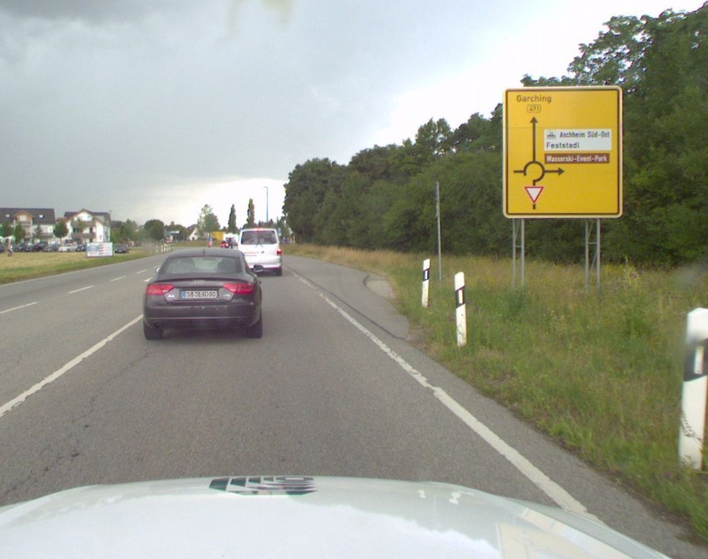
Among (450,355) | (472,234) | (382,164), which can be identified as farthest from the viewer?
(382,164)

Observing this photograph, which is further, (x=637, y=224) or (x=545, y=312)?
(x=637, y=224)

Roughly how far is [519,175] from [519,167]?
0.20 metres

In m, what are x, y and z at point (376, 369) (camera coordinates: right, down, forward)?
(0.19, 1.00, 7.50)

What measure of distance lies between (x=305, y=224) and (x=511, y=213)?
63.2m

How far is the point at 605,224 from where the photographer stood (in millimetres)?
24770

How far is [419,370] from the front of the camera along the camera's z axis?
24.4 ft

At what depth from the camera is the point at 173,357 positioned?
26.3 ft

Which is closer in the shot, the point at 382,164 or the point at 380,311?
the point at 380,311

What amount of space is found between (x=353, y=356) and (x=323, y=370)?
91 centimetres

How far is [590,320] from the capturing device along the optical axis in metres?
11.5

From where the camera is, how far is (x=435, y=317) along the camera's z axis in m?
11.3

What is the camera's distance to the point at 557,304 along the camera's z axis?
1305 centimetres

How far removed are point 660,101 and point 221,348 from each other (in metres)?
21.1

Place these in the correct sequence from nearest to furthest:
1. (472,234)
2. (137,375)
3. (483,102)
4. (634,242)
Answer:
(137,375) < (483,102) < (634,242) < (472,234)

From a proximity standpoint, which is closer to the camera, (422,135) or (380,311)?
(380,311)

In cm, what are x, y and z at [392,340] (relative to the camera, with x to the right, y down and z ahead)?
(48, 86, 960)

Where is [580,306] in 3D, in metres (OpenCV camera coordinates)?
(3.92, 0.44, 12.26)

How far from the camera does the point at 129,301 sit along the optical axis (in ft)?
50.5

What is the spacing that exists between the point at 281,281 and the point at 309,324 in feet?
36.1

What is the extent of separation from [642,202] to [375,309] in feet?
45.4

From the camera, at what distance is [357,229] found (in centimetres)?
5598

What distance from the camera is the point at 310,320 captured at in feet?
38.5
